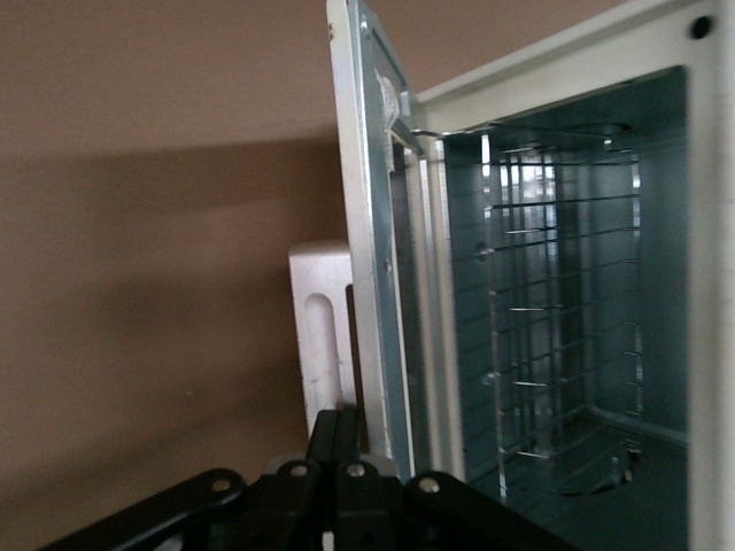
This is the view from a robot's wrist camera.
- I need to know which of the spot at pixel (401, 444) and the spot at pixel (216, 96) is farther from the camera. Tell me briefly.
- Looks like the spot at pixel (216, 96).
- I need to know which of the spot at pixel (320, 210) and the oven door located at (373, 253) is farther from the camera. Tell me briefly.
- Looks like the spot at pixel (320, 210).
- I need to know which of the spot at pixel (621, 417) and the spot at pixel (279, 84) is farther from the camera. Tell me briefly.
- Looks like the spot at pixel (621, 417).
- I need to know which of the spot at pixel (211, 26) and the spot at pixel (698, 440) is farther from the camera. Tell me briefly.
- Looks like the spot at pixel (211, 26).
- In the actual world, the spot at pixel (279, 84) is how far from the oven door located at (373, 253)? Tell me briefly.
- Somewhere around 180 millimetres.
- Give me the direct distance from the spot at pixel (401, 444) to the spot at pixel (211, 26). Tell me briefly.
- Straight line: 240 millimetres.
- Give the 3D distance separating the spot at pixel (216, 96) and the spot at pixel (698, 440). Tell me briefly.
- About 281 millimetres.
